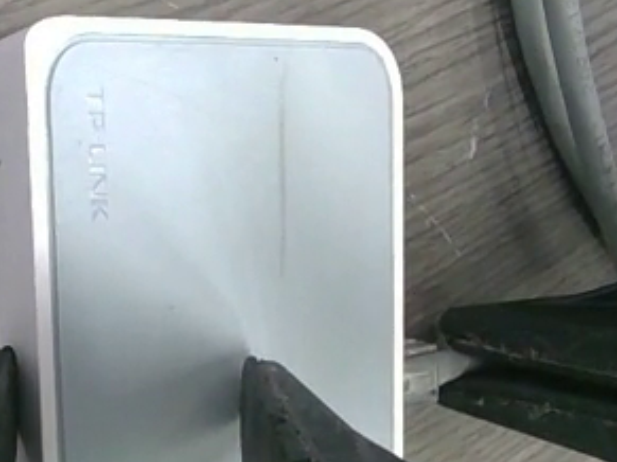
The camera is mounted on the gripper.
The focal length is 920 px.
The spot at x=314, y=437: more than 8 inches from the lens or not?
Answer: no
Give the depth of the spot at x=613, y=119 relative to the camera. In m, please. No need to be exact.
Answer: 0.23 meters
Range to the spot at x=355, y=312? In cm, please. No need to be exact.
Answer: 16 centimeters
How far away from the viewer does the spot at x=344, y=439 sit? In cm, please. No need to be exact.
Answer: 11 centimeters
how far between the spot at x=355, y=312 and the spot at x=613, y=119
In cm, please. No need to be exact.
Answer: 10 centimeters
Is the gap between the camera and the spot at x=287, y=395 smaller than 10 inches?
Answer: yes
